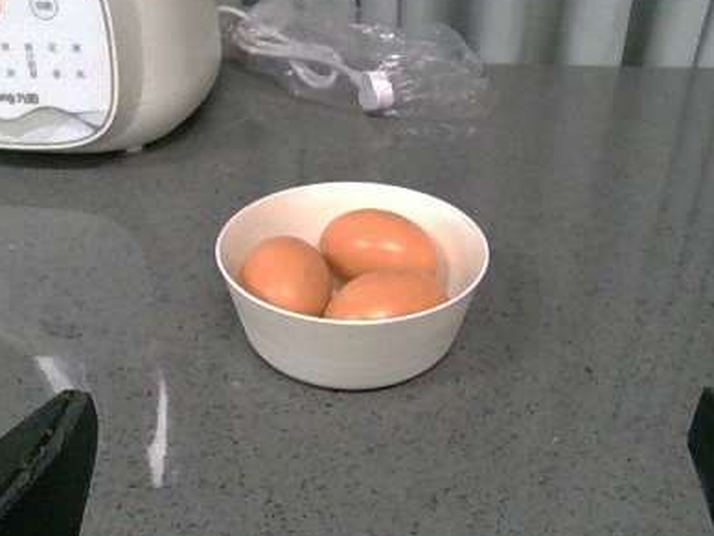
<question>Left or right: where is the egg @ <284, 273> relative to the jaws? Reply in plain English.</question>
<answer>To reach the egg @ <284, 273>, the hand has to go left.</answer>
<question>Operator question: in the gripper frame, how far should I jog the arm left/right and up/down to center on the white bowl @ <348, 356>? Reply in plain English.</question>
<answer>The in-plane displacement from the gripper axis to the white bowl @ <348, 356> amounts to 3mm right and 111mm down.</answer>
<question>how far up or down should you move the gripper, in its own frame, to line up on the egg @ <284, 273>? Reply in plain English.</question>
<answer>For the arm to point straight at the egg @ <284, 273>, its up/down shift in the gripper's own frame is 97mm down.</answer>
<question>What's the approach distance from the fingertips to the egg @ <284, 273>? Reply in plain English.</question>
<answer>The fingertips would draw level with the egg @ <284, 273> after a forward move of 189mm.</answer>
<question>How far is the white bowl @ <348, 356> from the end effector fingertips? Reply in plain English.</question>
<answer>From the end effector fingertips to the white bowl @ <348, 356> it is 187mm.</answer>
